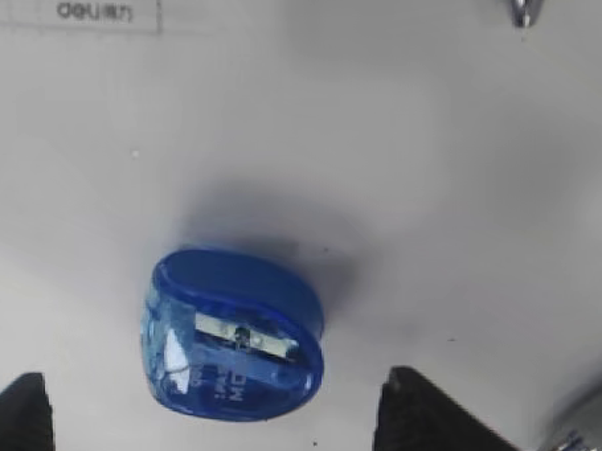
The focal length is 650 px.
Input: A crop window starts centred on the image; to bring it closer to the blue-grey pen located at (601, 423), should it slide right or left?
Output: right
Input: As the wrist camera sees it, which direction, left or right, brings the gripper toward contact with the blue-grey pen located at (601, 423)?
Output: right
